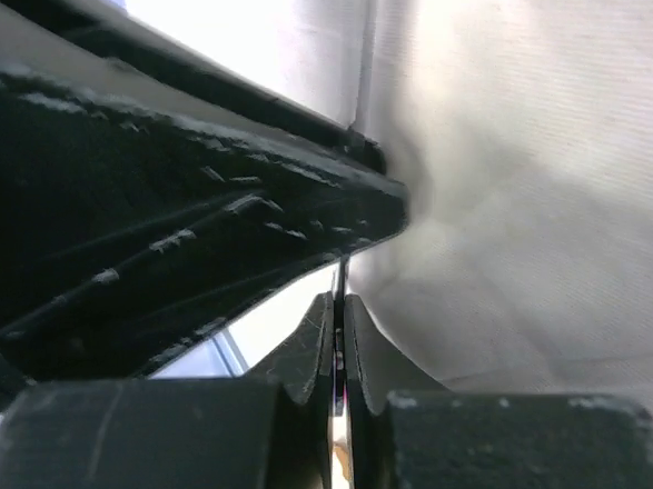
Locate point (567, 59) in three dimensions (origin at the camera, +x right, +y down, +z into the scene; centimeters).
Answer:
(3.5, -2.7, 6.2)

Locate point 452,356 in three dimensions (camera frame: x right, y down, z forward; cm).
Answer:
(3.4, 3.0, 11.5)

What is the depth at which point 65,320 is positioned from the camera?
0.242 ft

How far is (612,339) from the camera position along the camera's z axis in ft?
0.232

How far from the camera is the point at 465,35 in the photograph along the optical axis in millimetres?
77

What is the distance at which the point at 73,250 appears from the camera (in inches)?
2.76

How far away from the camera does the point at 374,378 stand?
0.253 feet

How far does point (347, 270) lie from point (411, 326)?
33 mm

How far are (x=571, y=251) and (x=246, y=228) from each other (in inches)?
2.23

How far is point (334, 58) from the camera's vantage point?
116 millimetres

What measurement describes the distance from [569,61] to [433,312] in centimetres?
7.0

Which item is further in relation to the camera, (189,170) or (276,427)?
(189,170)

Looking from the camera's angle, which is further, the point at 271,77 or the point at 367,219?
the point at 271,77

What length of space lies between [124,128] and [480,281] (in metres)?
0.075

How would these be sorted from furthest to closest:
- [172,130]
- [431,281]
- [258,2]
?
[258,2] → [431,281] → [172,130]

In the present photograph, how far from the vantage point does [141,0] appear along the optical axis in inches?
11.00

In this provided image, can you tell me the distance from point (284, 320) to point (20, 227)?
0.199 metres

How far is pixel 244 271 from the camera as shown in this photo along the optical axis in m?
0.085

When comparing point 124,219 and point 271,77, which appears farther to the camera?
point 271,77

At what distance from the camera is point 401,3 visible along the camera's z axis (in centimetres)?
8.8

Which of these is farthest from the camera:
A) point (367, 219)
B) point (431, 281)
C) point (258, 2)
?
point (258, 2)

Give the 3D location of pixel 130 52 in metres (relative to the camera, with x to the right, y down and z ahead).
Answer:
(-0.036, -0.035, 0.081)

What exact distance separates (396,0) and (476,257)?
2.20 inches
